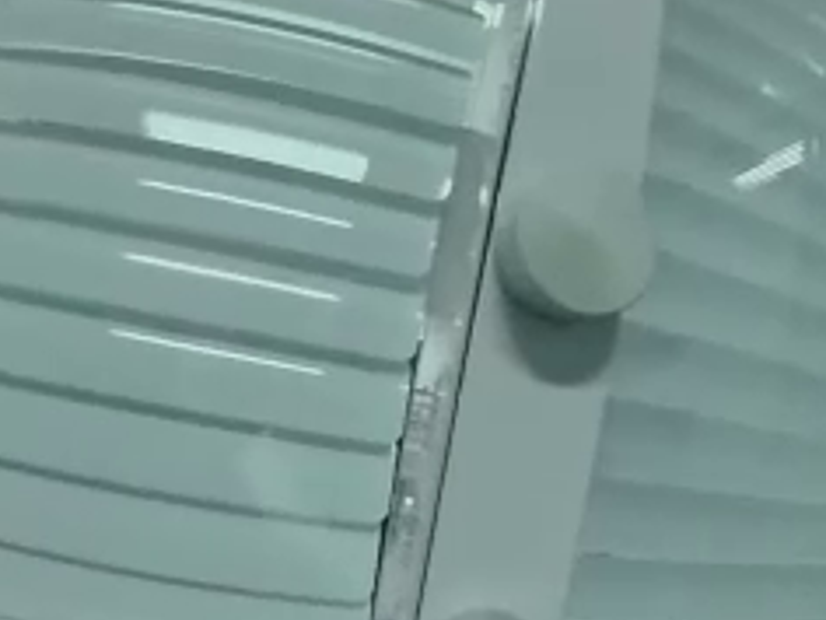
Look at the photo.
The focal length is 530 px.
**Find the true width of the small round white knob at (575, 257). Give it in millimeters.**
It measures about 31 mm.

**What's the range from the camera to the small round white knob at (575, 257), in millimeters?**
Close to 100 mm.

